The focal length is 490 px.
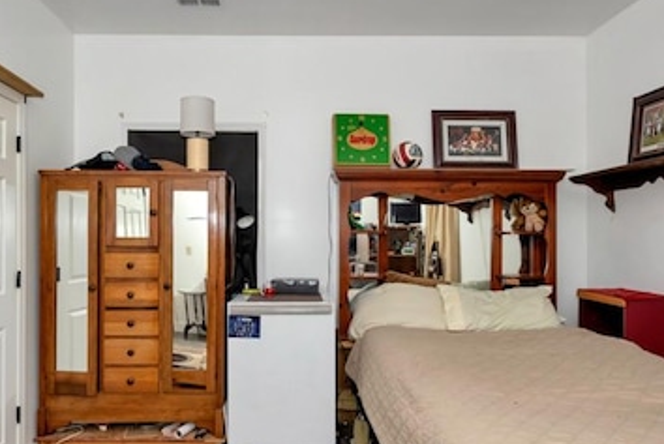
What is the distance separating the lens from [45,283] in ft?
8.97

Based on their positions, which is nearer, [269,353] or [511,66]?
[269,353]

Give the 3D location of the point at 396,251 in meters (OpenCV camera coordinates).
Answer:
(0.43, 0.20, 3.27)

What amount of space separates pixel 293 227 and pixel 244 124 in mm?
771

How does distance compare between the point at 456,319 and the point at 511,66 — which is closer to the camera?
the point at 456,319

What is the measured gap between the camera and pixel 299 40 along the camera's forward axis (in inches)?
132

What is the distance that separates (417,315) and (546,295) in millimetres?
888

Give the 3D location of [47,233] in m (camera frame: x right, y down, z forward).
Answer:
(-1.59, 0.06, 2.73)

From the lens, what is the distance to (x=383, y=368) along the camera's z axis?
7.29 ft

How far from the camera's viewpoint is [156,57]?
331 cm

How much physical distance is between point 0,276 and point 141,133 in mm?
1323

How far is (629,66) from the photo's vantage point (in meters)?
3.01

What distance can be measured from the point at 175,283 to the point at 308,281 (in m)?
0.78

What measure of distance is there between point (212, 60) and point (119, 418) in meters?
2.30

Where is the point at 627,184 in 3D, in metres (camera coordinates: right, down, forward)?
(1.78, -0.22, 2.99)

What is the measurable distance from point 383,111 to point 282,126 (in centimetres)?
70

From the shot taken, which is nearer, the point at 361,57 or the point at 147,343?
the point at 147,343

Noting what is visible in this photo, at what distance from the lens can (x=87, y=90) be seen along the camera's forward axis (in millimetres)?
3301

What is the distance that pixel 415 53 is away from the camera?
3.39m

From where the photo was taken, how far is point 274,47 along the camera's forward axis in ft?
11.0

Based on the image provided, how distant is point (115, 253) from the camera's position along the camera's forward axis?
9.08ft
